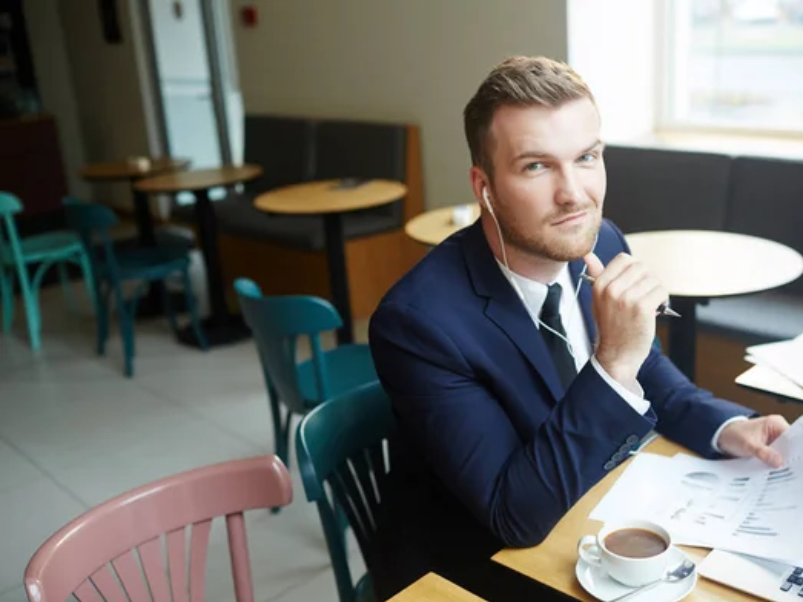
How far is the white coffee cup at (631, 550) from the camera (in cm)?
100.1
